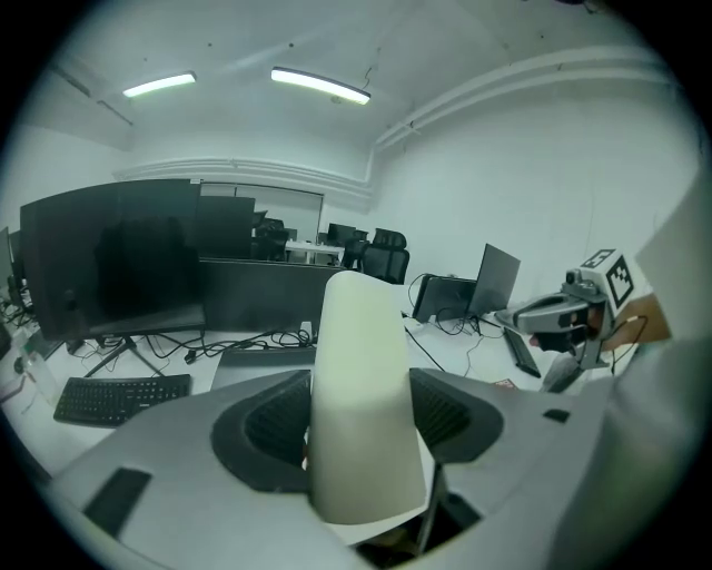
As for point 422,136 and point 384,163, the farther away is point 384,163.
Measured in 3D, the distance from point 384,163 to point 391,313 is 3.79 meters.
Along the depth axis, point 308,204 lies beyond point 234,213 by 2.66 meters.
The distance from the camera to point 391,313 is 0.11 meters.
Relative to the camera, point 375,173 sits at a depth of 3.01 meters.
